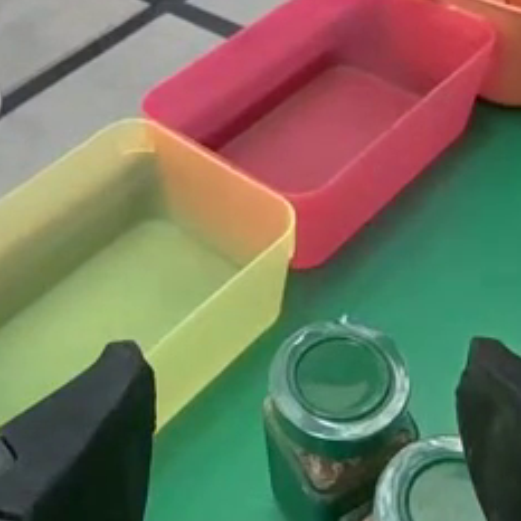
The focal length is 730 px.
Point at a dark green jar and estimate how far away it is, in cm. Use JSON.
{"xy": [336, 403], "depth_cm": 22.8}
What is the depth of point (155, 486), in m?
0.324
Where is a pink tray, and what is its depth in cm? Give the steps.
Location: (327, 99)
Edge pixels: (264, 16), (417, 173)
Size in the image = √((417 - 264)² + (173 - 16)²) = 219 px
Actual size ≈ 13.8 cm
Distance = focal length × actual size / size in the image = 730 × 13.8 / 219 = 46.0 cm
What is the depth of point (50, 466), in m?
0.067
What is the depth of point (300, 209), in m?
0.355
